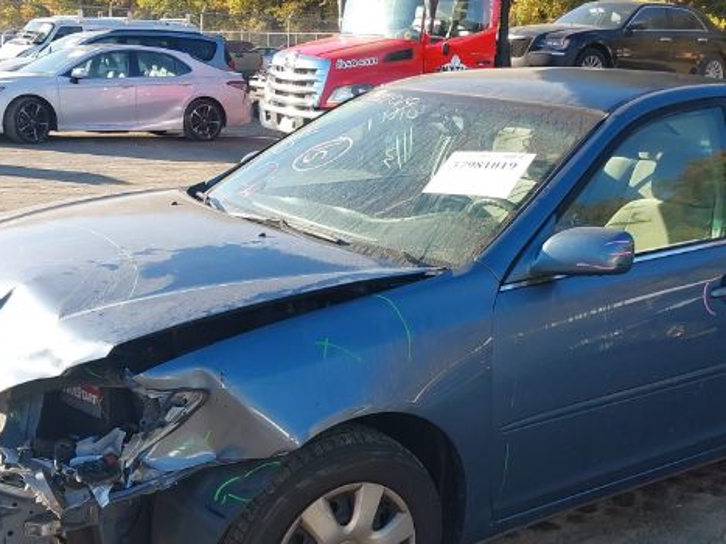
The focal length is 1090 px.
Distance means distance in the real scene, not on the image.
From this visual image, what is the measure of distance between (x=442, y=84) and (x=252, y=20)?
1865 inches

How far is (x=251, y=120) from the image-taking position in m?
19.0

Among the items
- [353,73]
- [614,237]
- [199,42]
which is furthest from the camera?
[199,42]

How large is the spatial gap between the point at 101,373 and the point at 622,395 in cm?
181

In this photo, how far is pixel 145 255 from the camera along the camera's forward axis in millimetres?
3535

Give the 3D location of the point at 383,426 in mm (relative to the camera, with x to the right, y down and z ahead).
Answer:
(62, 471, 3308)

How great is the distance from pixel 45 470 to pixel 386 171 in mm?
1855

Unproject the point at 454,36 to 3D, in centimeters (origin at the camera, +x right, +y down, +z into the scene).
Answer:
(135, -344, 1625)

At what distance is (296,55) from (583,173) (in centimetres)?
1297

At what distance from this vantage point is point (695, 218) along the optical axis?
408 cm

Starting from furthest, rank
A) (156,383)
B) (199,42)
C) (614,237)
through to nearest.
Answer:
1. (199,42)
2. (614,237)
3. (156,383)

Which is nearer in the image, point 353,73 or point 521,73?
point 521,73

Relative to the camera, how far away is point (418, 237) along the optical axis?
3701 mm

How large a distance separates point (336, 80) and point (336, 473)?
1305cm

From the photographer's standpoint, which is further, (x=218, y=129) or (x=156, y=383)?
(x=218, y=129)

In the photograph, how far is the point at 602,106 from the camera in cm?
401

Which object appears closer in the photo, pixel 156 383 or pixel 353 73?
pixel 156 383

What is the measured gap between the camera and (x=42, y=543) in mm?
2788

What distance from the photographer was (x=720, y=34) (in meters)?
22.0

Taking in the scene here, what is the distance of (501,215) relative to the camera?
366 centimetres

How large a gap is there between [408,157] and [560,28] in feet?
53.9

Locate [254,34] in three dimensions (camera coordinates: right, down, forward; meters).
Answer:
(-4.61, -10.06, 47.63)

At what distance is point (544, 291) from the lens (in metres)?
3.53
